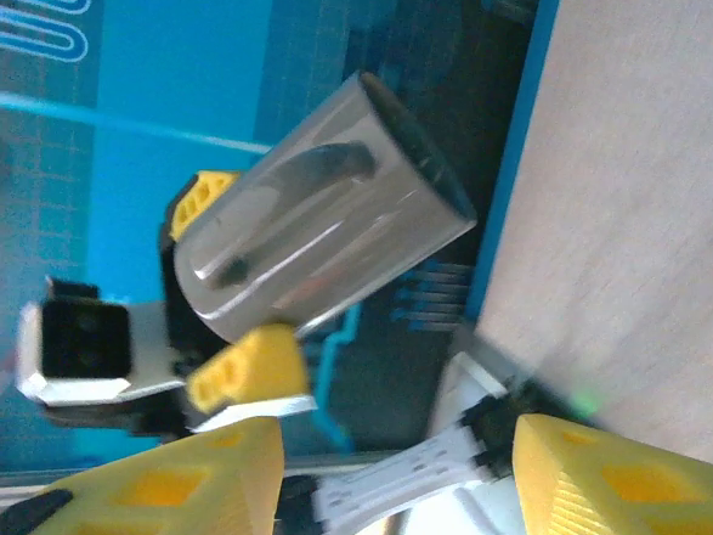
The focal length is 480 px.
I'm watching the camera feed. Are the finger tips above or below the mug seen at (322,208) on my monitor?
below
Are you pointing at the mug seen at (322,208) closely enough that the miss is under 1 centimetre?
no
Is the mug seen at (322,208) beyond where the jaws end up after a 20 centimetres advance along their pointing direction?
no
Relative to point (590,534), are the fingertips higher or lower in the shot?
higher
